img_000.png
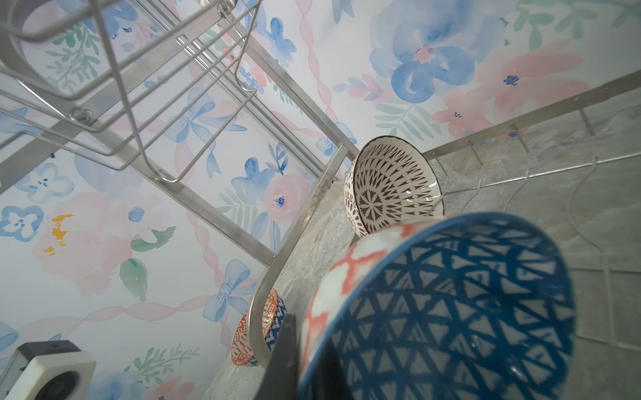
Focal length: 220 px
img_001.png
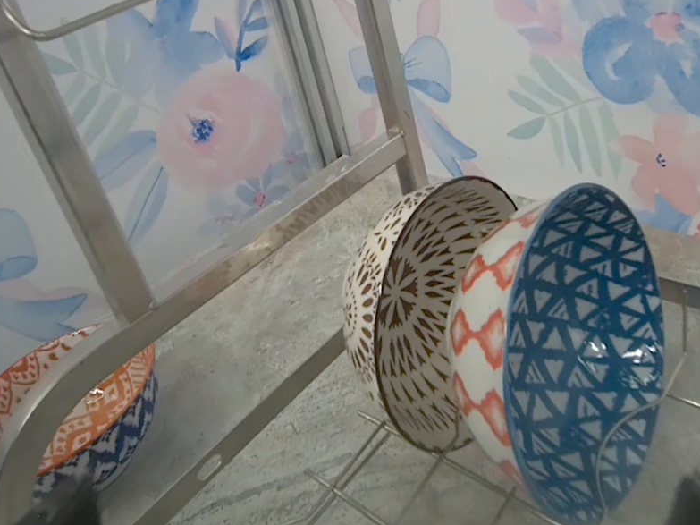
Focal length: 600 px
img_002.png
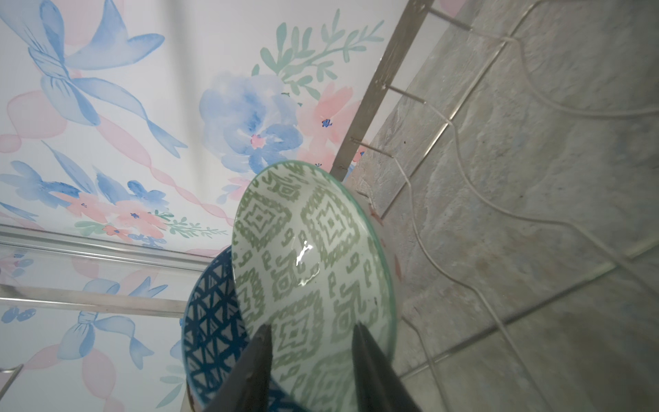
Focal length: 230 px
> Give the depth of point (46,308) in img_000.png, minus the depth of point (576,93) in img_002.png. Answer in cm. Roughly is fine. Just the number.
30
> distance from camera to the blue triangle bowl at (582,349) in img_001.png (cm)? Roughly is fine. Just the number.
28
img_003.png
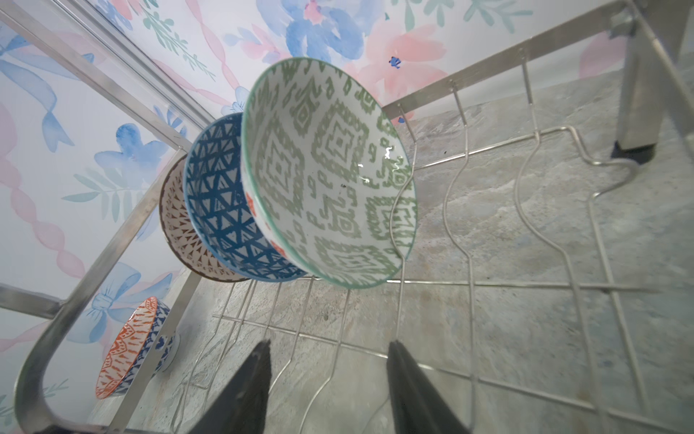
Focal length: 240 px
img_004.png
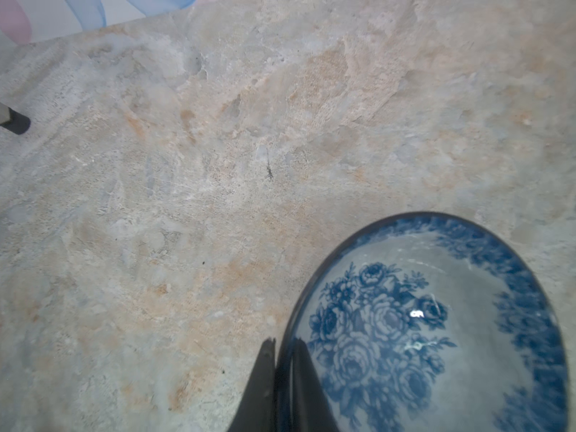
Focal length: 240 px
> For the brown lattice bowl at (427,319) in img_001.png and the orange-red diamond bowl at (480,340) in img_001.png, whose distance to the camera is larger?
brown lattice bowl
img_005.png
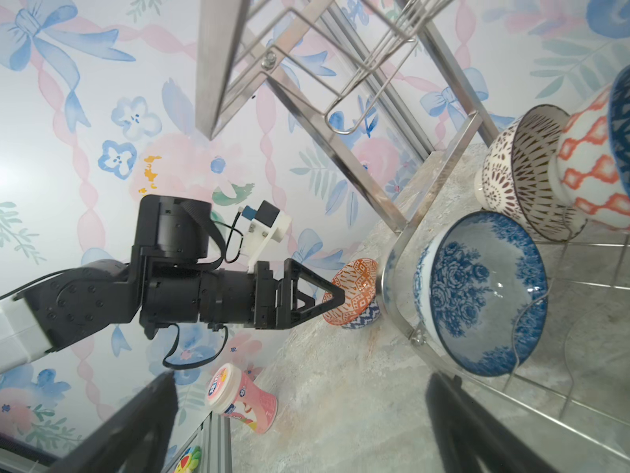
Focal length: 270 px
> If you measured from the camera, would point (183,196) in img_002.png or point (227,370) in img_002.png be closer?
point (227,370) in img_002.png
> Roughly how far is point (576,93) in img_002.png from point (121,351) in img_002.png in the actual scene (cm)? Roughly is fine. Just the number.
69
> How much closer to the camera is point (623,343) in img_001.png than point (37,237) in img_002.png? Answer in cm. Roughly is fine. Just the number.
21
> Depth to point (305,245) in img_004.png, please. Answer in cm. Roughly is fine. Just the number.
16
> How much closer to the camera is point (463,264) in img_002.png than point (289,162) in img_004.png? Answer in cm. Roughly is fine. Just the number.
3
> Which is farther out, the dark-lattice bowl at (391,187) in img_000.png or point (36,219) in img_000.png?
point (36,219) in img_000.png
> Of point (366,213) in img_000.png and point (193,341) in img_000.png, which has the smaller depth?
point (366,213) in img_000.png
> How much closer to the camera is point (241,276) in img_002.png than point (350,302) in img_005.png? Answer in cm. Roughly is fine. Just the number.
32
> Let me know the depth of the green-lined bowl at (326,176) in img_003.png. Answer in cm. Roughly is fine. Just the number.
14
